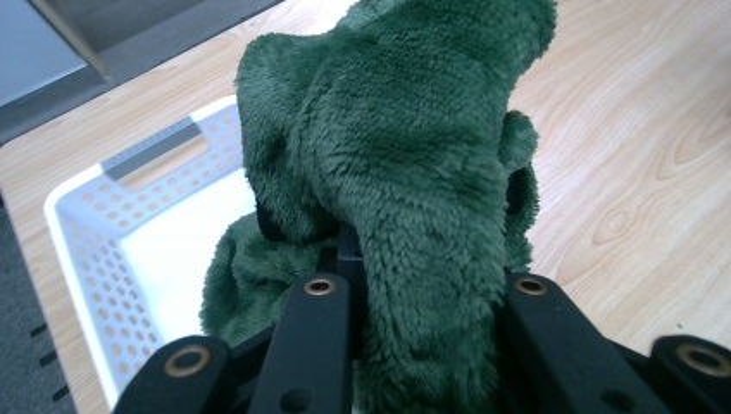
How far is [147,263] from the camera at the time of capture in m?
0.331

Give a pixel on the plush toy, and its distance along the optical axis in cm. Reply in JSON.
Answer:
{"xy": [414, 171], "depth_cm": 7.2}

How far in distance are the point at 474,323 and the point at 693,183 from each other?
0.393 m

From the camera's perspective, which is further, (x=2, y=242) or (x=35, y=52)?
(x=35, y=52)

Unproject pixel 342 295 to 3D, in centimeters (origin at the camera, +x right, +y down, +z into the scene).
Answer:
(-0.5, 1.7, 7.1)

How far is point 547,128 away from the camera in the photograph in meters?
0.376

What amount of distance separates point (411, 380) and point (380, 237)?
28mm

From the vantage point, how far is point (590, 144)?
36.5 centimetres

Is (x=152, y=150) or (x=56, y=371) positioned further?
(x=56, y=371)

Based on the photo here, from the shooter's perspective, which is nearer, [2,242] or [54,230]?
[54,230]

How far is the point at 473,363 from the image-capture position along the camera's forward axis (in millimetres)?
68

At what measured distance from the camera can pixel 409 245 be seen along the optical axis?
0.230ft

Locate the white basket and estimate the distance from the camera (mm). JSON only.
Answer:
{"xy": [104, 225], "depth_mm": 320}

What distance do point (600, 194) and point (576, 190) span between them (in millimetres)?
21

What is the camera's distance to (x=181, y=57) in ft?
1.482

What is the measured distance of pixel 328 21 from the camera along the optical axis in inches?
18.35

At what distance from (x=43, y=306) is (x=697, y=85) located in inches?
26.24

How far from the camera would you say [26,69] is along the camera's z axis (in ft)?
3.888

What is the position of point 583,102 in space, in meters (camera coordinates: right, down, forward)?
(0.227, -0.109, 0.388)
